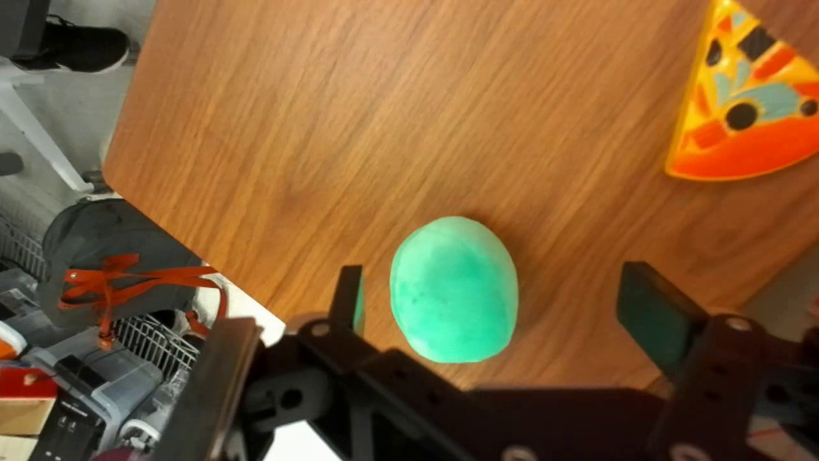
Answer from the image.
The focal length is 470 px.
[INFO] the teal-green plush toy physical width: 6 centimetres
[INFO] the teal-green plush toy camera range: 21 centimetres
